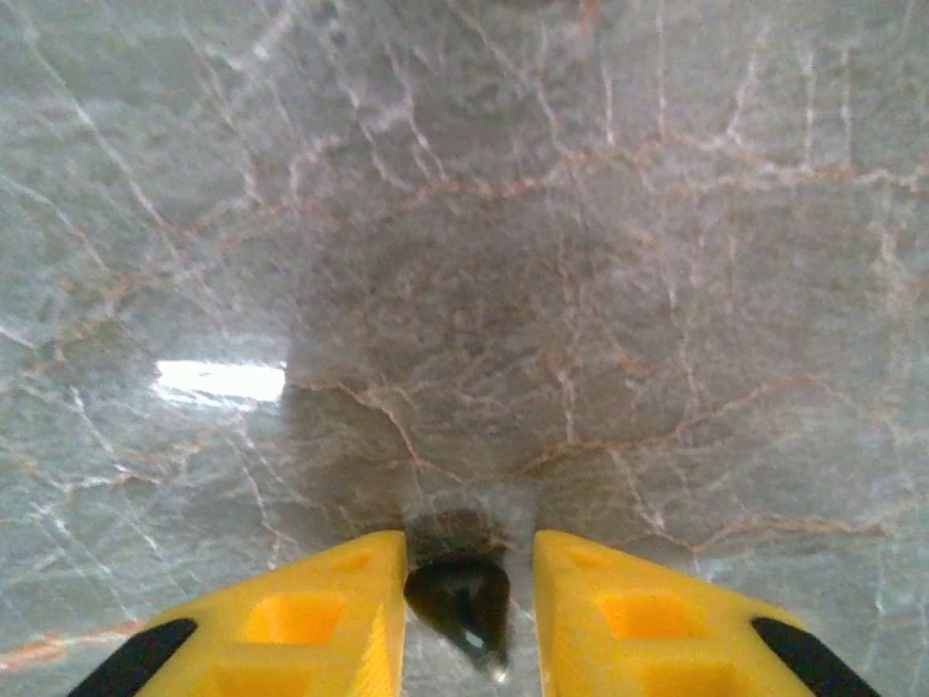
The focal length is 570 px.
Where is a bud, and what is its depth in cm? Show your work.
Position in the image: (460, 601)
Edge pixels: (446, 637), (502, 571)
Apparent span = √((502 − 446)² + (637 − 571)²) = 87 px
Physical span ≈ 1.3 cm
Distance from the camera = focal length × physical span / apparent span = 570 × 1.3 / 87 = 8.5 cm
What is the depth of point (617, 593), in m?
0.070
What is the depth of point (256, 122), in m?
0.063
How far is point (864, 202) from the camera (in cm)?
6.8
